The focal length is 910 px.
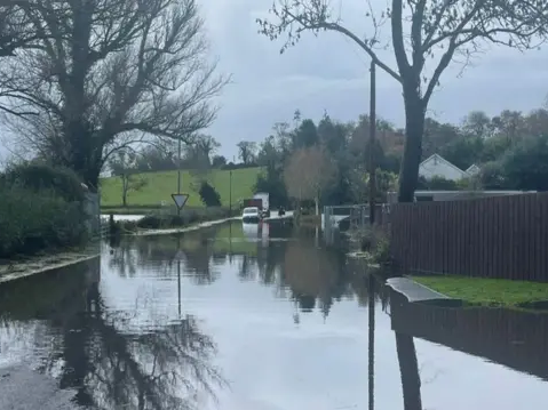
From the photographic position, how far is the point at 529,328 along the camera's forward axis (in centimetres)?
1425

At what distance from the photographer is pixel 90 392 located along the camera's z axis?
386 inches

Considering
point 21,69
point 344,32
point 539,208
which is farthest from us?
point 344,32

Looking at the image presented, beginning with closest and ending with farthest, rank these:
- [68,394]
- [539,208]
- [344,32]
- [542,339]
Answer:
[68,394] < [542,339] < [539,208] < [344,32]

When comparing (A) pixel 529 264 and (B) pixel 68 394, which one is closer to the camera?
(B) pixel 68 394

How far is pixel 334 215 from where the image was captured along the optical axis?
3078 inches

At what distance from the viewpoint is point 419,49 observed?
95.9 feet

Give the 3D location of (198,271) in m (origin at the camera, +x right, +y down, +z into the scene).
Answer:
(-2.25, 1.98, 27.12)

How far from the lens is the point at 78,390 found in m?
9.91

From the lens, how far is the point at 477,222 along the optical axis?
22831 mm

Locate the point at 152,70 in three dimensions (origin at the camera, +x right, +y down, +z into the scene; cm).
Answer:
(-585, -651, 4384)

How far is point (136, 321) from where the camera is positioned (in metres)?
15.6

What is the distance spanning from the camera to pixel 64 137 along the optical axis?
45504mm

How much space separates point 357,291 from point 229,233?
4098 centimetres

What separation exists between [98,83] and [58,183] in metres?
5.10

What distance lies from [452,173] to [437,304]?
188 feet

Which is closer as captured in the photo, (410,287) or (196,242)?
(410,287)

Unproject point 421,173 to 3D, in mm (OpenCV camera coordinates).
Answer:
(11806, -2563, 73165)

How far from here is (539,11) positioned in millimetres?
25859

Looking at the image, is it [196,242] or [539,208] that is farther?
[196,242]

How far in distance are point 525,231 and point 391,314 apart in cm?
551

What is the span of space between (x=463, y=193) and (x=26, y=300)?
2916 centimetres

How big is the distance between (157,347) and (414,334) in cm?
395
